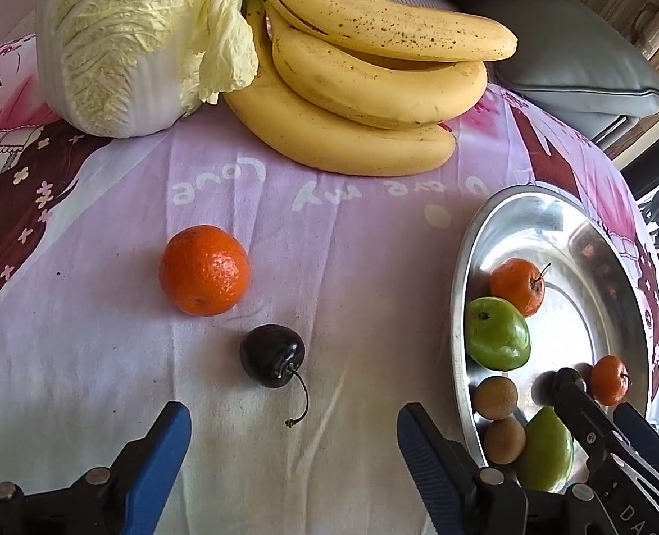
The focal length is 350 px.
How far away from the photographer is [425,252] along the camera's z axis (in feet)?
0.63

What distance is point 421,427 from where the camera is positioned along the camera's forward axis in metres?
0.09

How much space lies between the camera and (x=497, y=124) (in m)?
0.28

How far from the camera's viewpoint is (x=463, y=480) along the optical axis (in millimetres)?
68

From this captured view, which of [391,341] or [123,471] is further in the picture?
[391,341]

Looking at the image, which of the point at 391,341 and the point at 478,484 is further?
the point at 391,341

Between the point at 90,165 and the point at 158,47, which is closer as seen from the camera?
the point at 158,47

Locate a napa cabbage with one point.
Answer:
[136,28]

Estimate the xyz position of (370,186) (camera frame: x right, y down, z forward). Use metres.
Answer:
(0.026, -0.051, 0.208)

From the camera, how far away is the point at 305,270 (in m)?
0.17

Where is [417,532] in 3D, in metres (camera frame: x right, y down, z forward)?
(0.049, 0.128, 0.130)

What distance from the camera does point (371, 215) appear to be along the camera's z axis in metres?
0.20

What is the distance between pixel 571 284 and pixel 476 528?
239 millimetres

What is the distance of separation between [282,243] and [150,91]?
0.10 m

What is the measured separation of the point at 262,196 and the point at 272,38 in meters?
0.09

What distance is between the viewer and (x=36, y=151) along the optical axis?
0.521 ft

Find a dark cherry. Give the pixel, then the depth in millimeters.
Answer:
(271, 355), 136 millimeters

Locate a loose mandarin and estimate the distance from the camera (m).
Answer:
[204, 270], 0.126 m

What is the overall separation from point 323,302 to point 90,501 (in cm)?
13.3

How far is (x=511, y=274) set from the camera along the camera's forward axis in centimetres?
17.8
